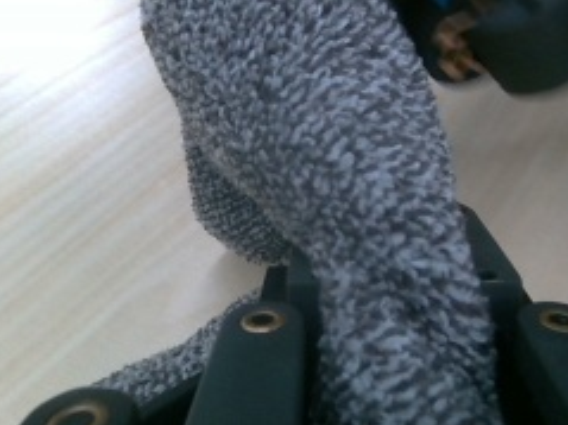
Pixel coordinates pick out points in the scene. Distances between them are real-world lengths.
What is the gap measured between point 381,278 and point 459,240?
0.041 feet

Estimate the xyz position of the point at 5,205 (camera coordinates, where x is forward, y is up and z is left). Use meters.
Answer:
(0.185, 0.002, 0.094)

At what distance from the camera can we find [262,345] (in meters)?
0.07

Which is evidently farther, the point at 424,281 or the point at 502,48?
the point at 502,48

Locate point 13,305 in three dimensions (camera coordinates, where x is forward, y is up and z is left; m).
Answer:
(0.167, -0.029, 0.083)

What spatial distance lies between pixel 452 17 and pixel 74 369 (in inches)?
5.44

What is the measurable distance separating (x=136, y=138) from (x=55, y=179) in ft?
0.10

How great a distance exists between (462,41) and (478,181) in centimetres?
10.3

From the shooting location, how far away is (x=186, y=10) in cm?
8.7

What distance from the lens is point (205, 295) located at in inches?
6.54

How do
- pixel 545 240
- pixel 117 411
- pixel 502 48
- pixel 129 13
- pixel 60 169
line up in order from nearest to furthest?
pixel 117 411, pixel 502 48, pixel 545 240, pixel 60 169, pixel 129 13

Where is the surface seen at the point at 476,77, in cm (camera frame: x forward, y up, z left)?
(10.1, 2.7, -3.9)

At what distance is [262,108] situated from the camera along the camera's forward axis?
0.08 metres

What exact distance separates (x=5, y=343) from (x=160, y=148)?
0.08 metres

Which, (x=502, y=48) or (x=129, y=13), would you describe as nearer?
(x=502, y=48)

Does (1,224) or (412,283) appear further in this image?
(1,224)

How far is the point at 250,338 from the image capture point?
7.1 centimetres

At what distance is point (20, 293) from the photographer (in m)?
0.17

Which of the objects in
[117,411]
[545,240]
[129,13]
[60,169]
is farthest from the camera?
[129,13]

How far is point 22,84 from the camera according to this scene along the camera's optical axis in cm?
21.4

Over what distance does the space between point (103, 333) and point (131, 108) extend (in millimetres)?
90

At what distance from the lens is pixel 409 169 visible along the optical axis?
7.3 centimetres

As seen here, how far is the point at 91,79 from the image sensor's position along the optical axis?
21.4 cm
